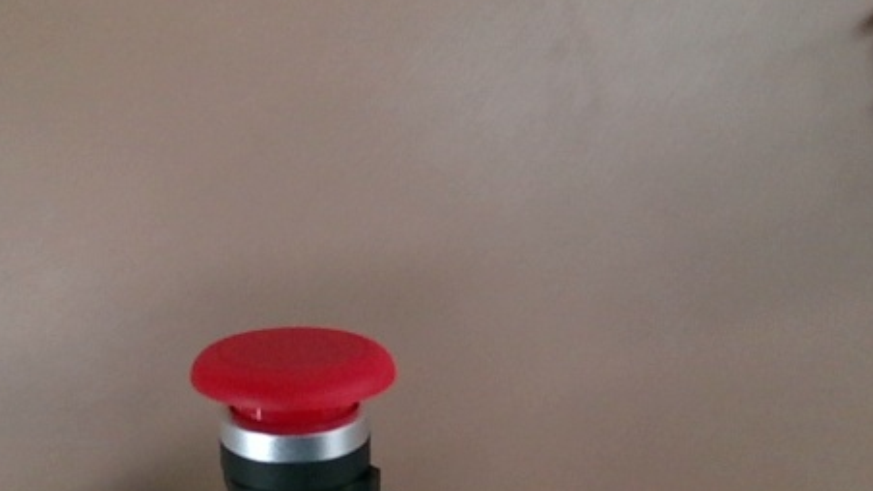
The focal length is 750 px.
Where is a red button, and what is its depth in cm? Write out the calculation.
Pixel: (290, 379)
Endpoints: (192, 380), (393, 380)
Span in the image = 393 - 192 = 201 px
Real span ≈ 3.8 cm
Depth = focal length * real span / span in the image = 750 * 3.8 / 201 = 14.2 cm
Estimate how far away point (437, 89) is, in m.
0.357
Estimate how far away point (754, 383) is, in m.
0.369
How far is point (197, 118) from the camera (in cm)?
36.9
